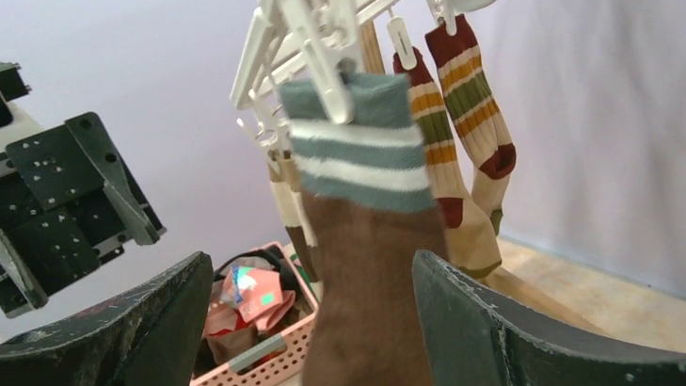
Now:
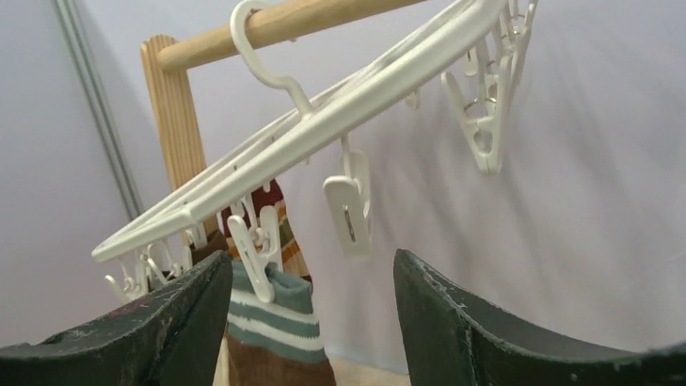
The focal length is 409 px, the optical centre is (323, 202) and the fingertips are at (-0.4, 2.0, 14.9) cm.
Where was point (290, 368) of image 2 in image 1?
[381, 224]
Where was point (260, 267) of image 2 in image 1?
[330, 68]
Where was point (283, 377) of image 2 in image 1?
[373, 237]
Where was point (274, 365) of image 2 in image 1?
[359, 223]
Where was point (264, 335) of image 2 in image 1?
[345, 180]
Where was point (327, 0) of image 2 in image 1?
out of view
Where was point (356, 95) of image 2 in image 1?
out of view
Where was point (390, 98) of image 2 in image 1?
out of view
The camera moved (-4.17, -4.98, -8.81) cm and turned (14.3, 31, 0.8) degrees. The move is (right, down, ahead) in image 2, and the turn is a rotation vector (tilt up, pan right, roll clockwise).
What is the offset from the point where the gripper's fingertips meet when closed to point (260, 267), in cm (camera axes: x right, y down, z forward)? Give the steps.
In image 1: (330, 68)
Lens distortion: small
With the camera's turn undone = (330, 68) rotated by (-14.3, -31, -0.8) degrees = (90, 167)
Shift in x = 90 − 260 = -170 px
Pixels from centre = 90 − 323 = -233 px
Depth = (focal length × move right − pixels from centre × move ahead) ÷ shift = (409 × (-4.17) − (-233) × (-8.81)) ÷ (-170) = (-1705.53 − 2052.73) ÷ (-170) = -3758.26 ÷ (-170) = 22.1 cm
Right of the camera = (x − centre x) × depth ÷ focal length = (260 − 323) × 22.1 ÷ 409 = -3.4 cm
Down from the camera = (y − centre y) × depth ÷ focal length = (267 − 202) × 22.1 ÷ 409 = 3.5 cm
From the fingertips = (right, down, depth) − fingertips = (-3.4, 3.5, 22.1) − (-0.4, 2.0, 14.9) = (-3.0, 1.5, 7.2) cm
Between the fingers? no
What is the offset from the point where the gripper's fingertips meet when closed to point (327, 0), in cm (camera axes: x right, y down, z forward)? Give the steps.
In image 1: out of view, so can't triangulate
Depth by eye ≈ 28.3 cm
Right of the camera = (x − centre x) × depth ÷ focal length = (327 − 323) × 28.3 ÷ 409 = 0.3 cm
Down from the camera = (y − centre y) × depth ÷ focal length = (0 − 202) × 28.3 ÷ 409 = -14.0 cm
From the fingertips = (right, down, depth) − fingertips = (0.3, -14.0, 28.3) − (-0.4, 2.0, 14.9) = (0.7, -16.0, 13.4) cm
Between the fingers? no
